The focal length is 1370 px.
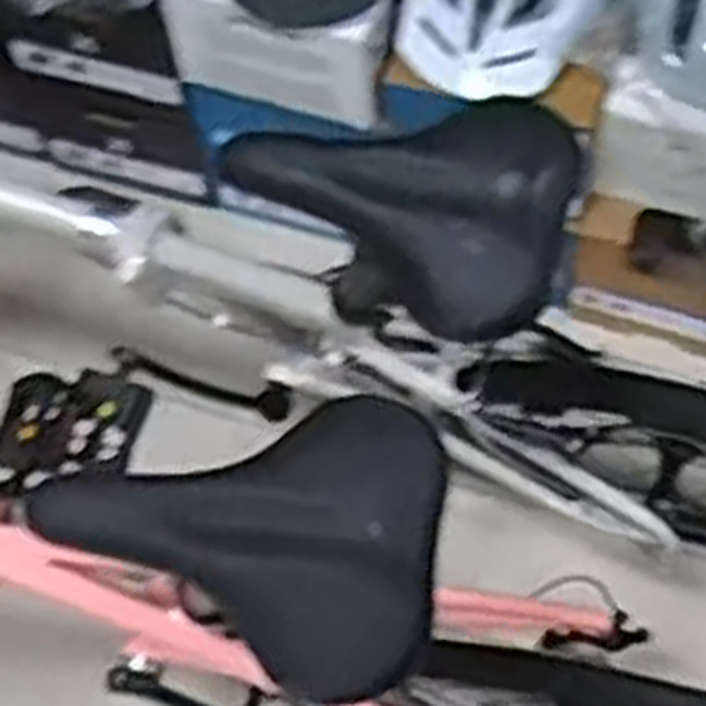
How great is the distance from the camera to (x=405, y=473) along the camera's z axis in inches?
30.77

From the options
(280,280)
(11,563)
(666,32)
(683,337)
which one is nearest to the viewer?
(11,563)

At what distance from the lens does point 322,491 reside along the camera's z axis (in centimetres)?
76.6

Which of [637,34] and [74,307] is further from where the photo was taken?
[74,307]

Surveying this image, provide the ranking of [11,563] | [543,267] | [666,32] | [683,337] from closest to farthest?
1. [543,267]
2. [11,563]
3. [666,32]
4. [683,337]

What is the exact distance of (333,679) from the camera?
2.544 feet

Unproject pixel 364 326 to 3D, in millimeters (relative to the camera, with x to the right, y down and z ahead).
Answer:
(11, -23, 1172)

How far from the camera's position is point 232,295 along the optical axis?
1195 mm

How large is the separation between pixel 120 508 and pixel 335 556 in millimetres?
121

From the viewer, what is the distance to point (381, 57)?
1.421 m

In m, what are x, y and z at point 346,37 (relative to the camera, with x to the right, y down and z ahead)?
(-0.006, -0.327, 1.410)

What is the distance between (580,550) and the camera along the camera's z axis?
4.886 feet

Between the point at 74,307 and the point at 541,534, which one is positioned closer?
the point at 541,534

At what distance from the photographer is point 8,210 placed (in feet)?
3.881

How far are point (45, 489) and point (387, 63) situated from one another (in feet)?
2.523

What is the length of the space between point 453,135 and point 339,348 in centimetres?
36.1

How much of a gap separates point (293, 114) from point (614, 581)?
630mm

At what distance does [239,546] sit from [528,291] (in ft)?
0.805

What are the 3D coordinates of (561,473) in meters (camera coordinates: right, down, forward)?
(0.193, 0.111, 1.262)

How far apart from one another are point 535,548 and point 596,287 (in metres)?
0.331

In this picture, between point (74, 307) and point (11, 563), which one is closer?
point (11, 563)

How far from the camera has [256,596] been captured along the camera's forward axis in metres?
0.766

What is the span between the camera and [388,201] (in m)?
0.880
